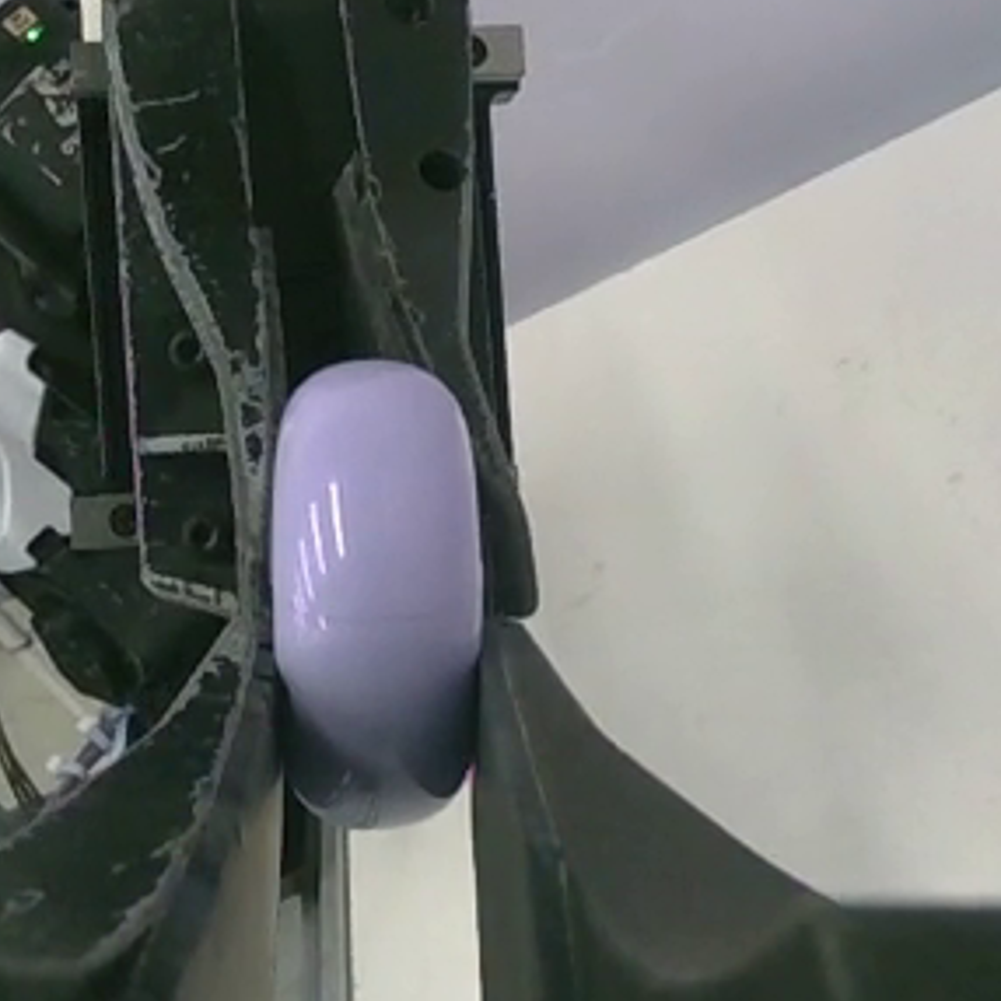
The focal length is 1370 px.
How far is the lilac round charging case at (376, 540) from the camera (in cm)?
13.6
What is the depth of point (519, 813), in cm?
9.3
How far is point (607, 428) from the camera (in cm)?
64.6
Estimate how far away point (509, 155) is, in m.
0.80
